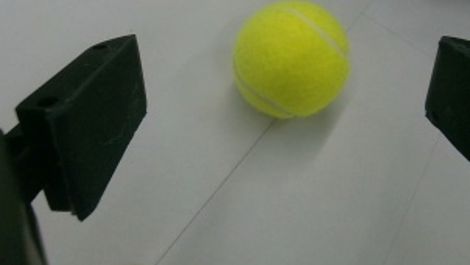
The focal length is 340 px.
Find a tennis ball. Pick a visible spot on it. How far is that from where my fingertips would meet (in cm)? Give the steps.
Where the fingertips would meet: pixel (279, 67), depth ≈ 10.8 cm
Tennis ball: pixel (290, 47), depth ≈ 16.5 cm
Forward = object depth − fingertip depth = 16.5 − 10.8 = 5.7 cm
Right of the fingertips ≈ 0.8 cm
Down from the fingertips ≈ -1.2 cm
Total distance = √(forward² + right² + down²) = √(5.7² + 0.8² + (-1.2)²) = 5.9 cm
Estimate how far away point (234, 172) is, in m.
0.187
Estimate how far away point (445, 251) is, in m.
0.184
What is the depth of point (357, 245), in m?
0.177
